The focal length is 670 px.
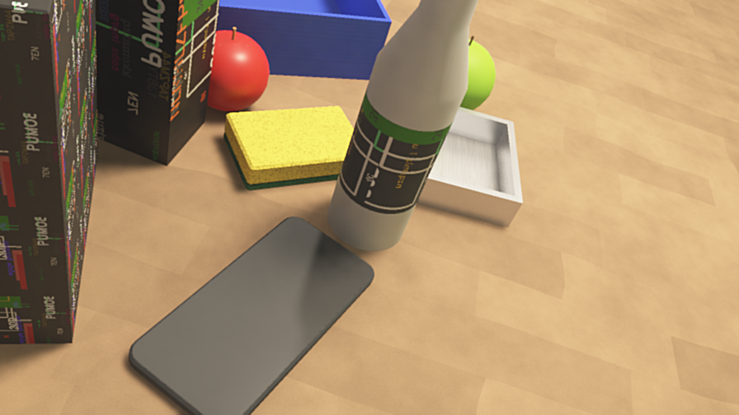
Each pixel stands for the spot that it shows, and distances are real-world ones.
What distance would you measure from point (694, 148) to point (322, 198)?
0.439 m

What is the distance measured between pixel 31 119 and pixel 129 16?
176 millimetres

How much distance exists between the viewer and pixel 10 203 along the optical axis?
0.297m

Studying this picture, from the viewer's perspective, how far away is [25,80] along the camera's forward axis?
254mm

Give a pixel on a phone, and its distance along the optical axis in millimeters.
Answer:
(251, 321), 413 millimeters

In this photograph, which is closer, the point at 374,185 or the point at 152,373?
the point at 152,373

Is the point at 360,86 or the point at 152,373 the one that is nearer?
the point at 152,373

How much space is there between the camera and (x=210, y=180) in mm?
499

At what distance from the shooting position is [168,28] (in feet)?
1.373

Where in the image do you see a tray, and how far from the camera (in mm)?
(479, 164), 596 mm

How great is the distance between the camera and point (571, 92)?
0.738 metres

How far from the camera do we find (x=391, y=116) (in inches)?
16.18

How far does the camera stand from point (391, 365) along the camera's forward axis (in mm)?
427

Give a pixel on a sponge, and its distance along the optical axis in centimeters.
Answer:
[288, 146], 51.2 centimeters

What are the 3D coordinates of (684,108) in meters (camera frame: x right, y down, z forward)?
(0.366, -0.116, 0.782)

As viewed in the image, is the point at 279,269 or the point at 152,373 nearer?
the point at 152,373

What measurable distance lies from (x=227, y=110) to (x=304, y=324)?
0.696 ft

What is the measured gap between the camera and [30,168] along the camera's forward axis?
0.285m

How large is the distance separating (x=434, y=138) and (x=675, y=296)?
0.268m

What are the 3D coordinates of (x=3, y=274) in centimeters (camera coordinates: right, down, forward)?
(-17.9, 3.3, 32.9)
